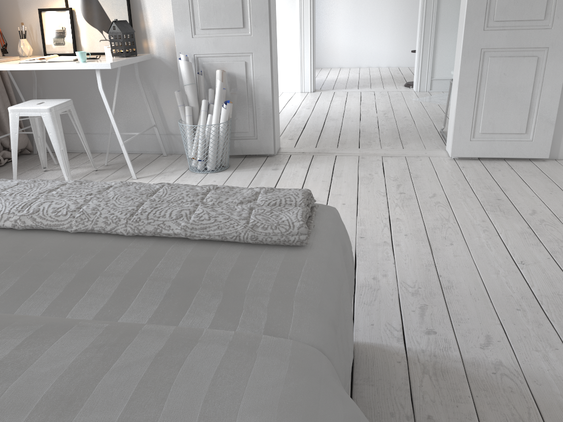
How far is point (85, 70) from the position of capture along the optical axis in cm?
378

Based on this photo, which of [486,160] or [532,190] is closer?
[532,190]

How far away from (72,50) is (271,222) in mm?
3132

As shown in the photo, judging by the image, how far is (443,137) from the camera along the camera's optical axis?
4.15m

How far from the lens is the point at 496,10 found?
314cm

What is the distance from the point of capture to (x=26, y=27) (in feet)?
12.2

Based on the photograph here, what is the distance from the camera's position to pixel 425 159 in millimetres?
3595

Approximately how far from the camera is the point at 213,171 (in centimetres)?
345

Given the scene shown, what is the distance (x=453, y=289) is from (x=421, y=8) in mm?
5013

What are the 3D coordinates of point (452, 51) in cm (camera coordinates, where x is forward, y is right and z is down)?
(611, 214, -198)

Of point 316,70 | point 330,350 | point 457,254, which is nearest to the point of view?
point 330,350

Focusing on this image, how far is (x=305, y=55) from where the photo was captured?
640 centimetres

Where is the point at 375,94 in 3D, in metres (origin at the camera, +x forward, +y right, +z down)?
(6.23, 1.20, -1.47)

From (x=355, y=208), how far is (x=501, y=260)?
850 mm

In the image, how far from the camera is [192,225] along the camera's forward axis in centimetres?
116

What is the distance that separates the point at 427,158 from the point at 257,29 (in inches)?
60.6

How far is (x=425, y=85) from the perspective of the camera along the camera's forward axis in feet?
20.7

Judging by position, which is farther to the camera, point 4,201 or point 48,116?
point 48,116

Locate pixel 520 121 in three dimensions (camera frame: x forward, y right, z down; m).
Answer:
(3.37, 1.65, -0.61)

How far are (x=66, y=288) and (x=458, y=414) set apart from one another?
1.08 meters

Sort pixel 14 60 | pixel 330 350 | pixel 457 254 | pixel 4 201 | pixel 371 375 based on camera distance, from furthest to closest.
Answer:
pixel 14 60
pixel 457 254
pixel 371 375
pixel 4 201
pixel 330 350

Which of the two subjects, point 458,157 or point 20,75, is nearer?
point 458,157

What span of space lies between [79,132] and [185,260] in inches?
108
